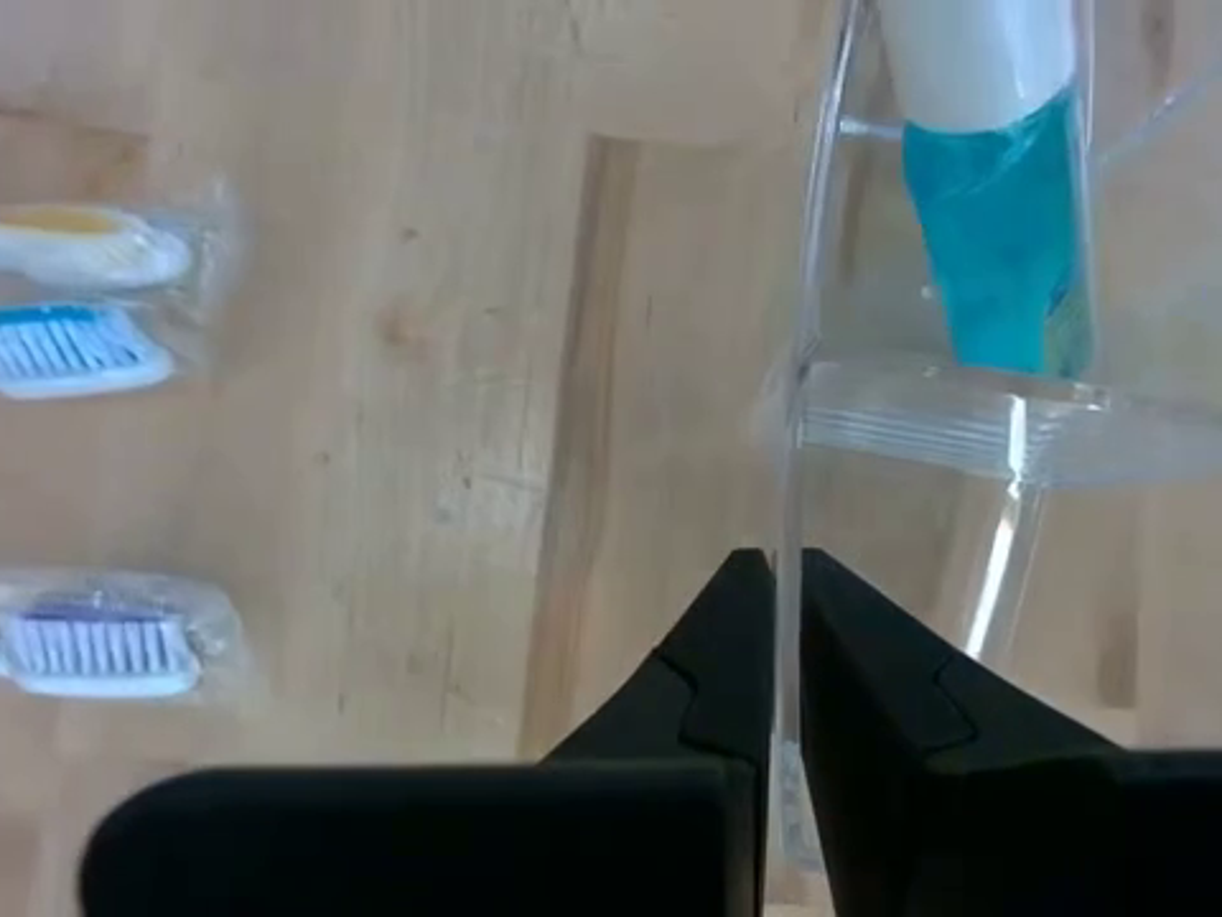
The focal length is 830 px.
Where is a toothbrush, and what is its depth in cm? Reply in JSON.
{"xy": [59, 352], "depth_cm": 15.0}
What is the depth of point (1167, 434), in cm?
18.8
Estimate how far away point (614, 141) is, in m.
0.18
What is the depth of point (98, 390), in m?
0.17
